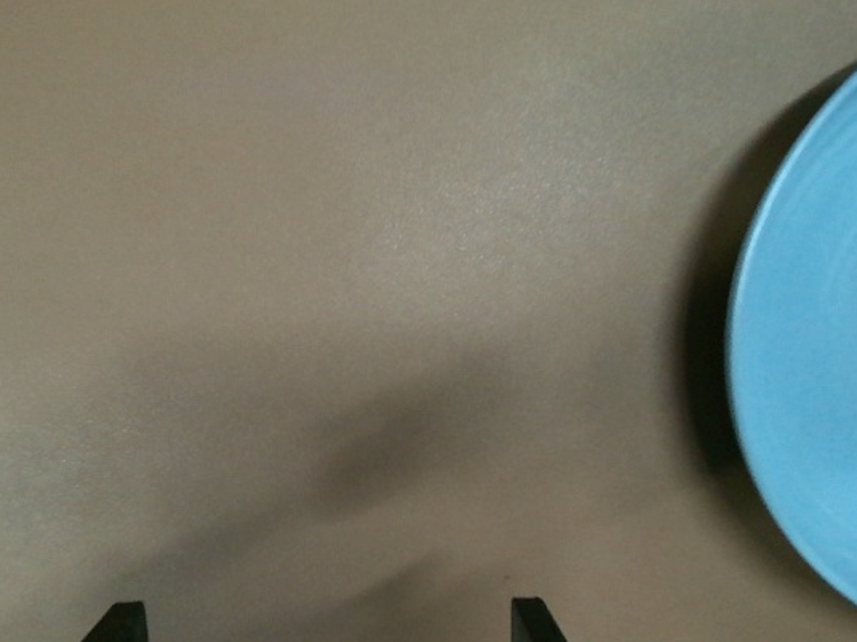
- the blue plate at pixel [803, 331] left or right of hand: right
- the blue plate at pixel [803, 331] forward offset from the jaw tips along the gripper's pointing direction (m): 0.04
